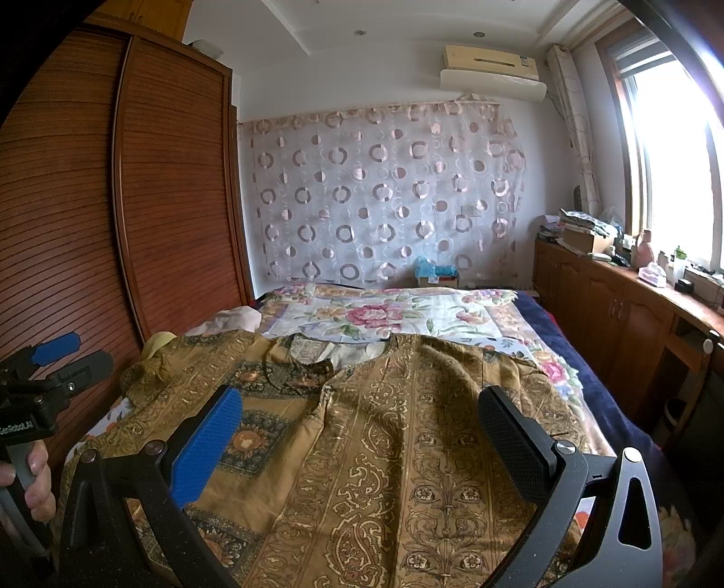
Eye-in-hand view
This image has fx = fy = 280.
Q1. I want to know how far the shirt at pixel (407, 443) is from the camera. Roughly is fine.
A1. Approx. 28 cm

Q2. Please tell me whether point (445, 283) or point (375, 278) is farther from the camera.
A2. Point (375, 278)

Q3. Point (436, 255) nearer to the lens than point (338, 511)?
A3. Nope

